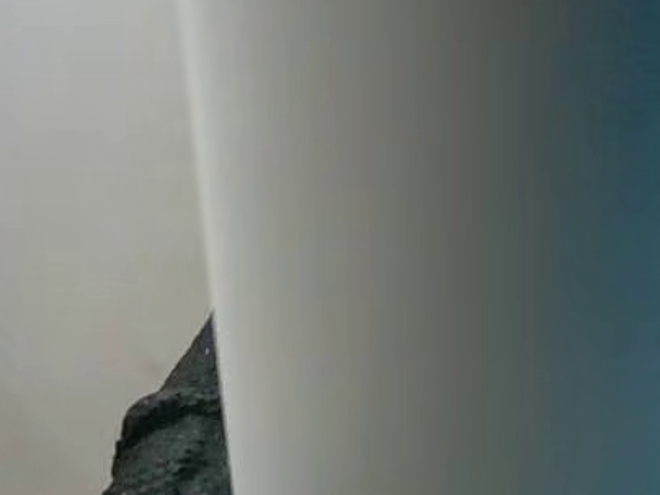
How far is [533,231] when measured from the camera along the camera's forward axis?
0.047 metres

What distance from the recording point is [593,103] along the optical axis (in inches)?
1.75

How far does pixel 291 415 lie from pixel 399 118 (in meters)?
0.029

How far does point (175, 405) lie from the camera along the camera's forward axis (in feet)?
0.240

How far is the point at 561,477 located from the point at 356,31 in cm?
4.1

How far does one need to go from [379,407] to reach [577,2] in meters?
0.033

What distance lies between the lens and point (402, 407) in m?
0.053

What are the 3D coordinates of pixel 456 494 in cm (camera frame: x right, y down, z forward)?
(1.1, 2.1, 5.7)

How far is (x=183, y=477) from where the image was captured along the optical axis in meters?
0.067

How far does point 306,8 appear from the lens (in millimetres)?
43

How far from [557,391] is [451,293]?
13 millimetres

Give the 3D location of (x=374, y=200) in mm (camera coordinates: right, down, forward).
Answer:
(3, -3, 46)

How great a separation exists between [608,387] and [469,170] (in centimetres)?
2.3

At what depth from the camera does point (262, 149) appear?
0.049 metres

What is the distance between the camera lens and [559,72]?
44mm

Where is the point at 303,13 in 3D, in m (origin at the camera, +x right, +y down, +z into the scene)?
(-0.002, -0.015, 0.044)

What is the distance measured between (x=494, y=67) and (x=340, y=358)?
0.025m

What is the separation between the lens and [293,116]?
0.152 ft
